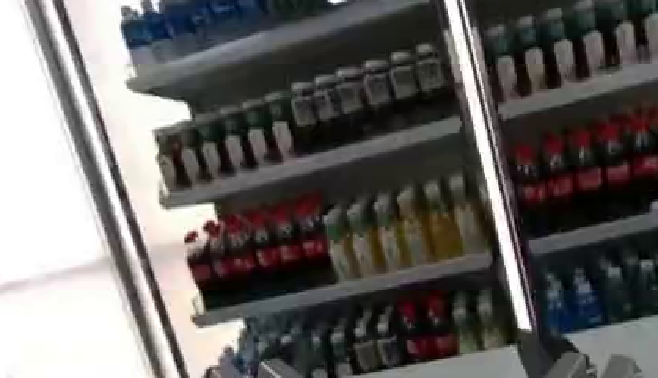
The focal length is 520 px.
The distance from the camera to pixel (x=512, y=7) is 58.3 in.
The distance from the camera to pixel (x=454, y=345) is 53.4 in.
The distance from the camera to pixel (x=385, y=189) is 68.2 in.
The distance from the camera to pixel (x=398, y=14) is 57.2 in.
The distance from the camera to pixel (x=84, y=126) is 94.4 in.
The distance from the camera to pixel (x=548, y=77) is 51.7 in.
